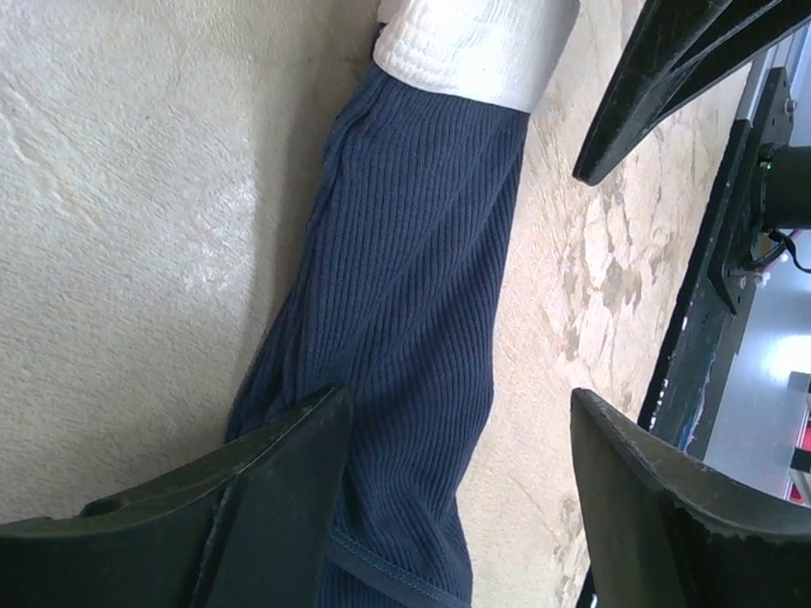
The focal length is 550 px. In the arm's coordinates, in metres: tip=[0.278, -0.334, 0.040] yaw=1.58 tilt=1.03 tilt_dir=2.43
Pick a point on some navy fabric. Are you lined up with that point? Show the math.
Navy fabric: pixel (382, 326)
Spot straight below the gripper: (424, 387)
Gap right in the picture ≈ -0.012 m
Gap up in the picture ≈ 0.018 m
Picture right, in the arm's axes = (cos(yaw), sin(yaw)) = (cos(1.58), sin(1.58)) = (-0.009, 1.000)
Picture up, in the arm's axes = (-sin(yaw), cos(yaw)) = (-1.000, -0.009)
Move = gap right * picture right + gap up * picture up = -0.012 * (-0.009, 1.000) + 0.018 * (-1.000, -0.009) = (-0.018, -0.012) m
Target = tip + move = (0.278, -0.334) + (-0.018, -0.012) = (0.260, -0.346) m
Distance to move = sqrt((-0.018)^2 + (-0.012)^2) = 0.022 m
Lined up (within 0.02 m)? 0.022 >= 0.02, so no
